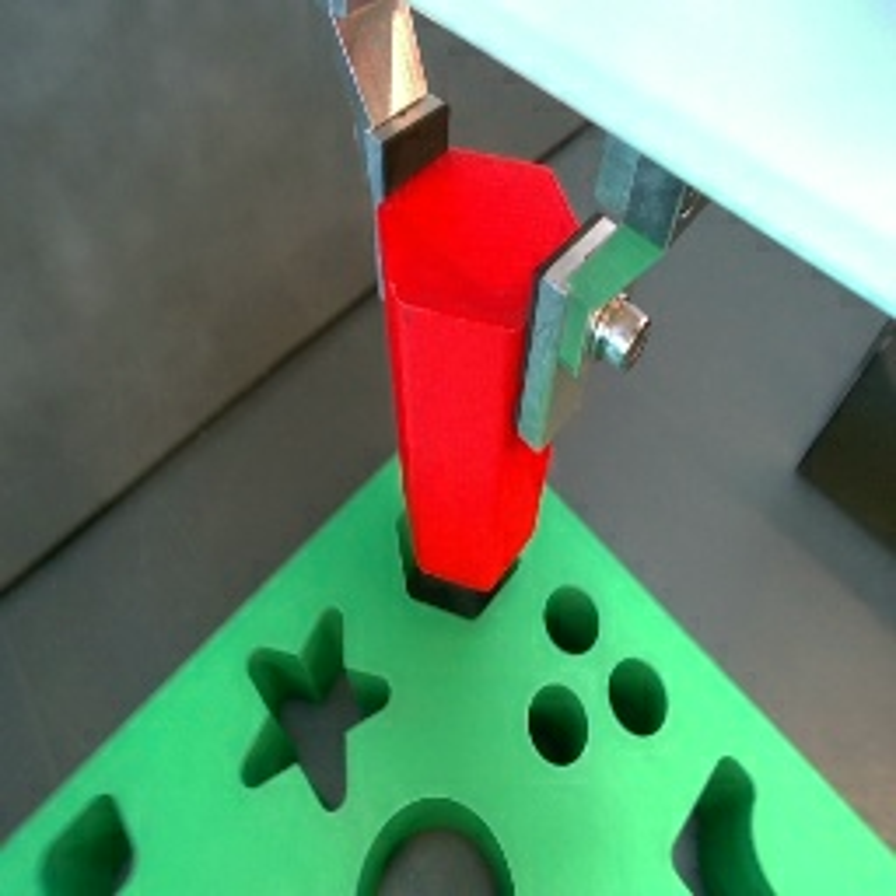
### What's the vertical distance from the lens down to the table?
It's 25.1cm up.

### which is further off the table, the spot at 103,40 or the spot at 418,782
It's the spot at 103,40.

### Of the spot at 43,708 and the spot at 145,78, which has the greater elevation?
The spot at 145,78 is higher.

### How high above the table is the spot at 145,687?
Its height is 0.0cm.

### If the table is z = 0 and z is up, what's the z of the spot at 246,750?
It's 4.9cm up.

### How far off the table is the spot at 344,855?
It's 4.9cm up.

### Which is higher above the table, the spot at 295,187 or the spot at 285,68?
It's the spot at 285,68.

